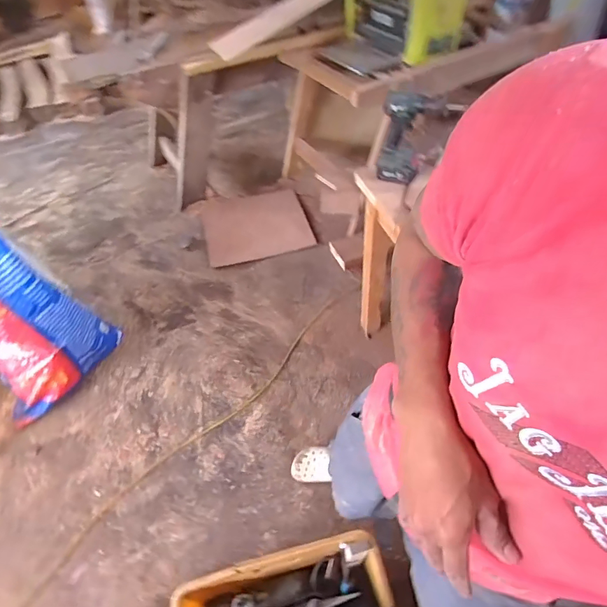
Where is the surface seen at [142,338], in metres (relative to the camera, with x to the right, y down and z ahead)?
(-0.691, 0.147, 1.798)

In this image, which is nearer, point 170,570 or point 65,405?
point 170,570

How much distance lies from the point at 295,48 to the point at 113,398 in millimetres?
1737

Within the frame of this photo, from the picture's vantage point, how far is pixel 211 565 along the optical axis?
1255 millimetres

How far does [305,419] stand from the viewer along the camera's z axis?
5.016ft

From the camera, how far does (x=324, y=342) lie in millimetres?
1707

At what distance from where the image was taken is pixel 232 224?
2.31 metres

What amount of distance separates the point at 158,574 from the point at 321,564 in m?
0.49

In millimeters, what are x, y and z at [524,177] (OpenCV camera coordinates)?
(114, -65, 215)

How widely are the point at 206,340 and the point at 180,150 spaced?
3.727ft

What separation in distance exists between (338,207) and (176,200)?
0.88 metres

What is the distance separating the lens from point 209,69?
2.00 meters

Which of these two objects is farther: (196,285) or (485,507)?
(196,285)

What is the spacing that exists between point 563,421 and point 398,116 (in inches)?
39.62

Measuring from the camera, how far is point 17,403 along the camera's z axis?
1567 millimetres

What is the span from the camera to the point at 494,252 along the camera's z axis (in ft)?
0.81

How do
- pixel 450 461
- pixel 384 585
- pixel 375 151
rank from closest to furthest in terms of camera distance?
pixel 450 461, pixel 384 585, pixel 375 151

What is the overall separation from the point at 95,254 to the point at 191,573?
5.152 ft

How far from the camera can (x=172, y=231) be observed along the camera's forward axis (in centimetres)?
219.2

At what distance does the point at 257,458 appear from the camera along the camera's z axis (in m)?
1.47

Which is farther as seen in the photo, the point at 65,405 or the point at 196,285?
the point at 196,285

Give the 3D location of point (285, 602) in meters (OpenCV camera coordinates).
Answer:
(-0.048, 0.794, 1.127)

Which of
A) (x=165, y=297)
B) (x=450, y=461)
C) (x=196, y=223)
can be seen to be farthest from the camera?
(x=196, y=223)
